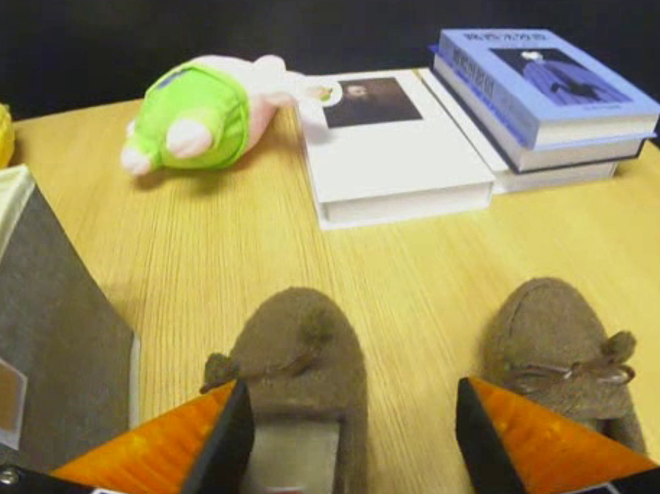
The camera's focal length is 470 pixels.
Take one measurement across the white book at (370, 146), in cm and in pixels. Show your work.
Actual size: about 15.9 cm
Edge pixels: (307, 156), (463, 134)
Size in the image = sqrt((463 - 307)^2 + (156 - 134)^2) = 158 px
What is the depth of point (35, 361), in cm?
16.6
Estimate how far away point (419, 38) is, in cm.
74.6
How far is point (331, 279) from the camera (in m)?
0.36
